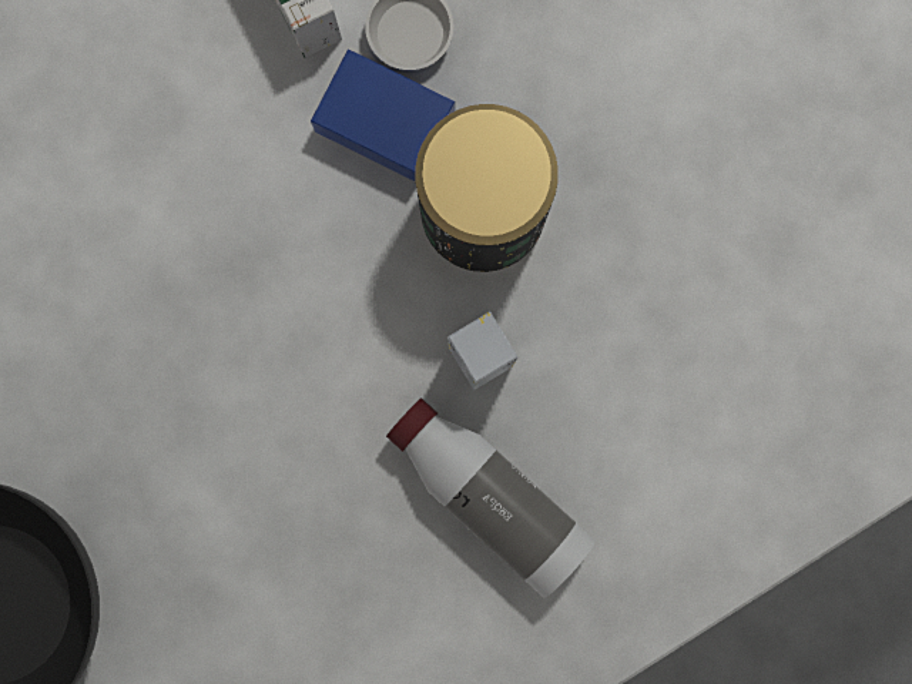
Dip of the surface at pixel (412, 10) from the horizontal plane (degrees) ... 0
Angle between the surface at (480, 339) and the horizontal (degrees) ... 0
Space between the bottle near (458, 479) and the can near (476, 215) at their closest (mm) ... 80
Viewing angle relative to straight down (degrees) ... 5
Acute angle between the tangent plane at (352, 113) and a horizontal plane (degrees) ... 0
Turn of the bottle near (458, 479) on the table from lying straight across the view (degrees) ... 42
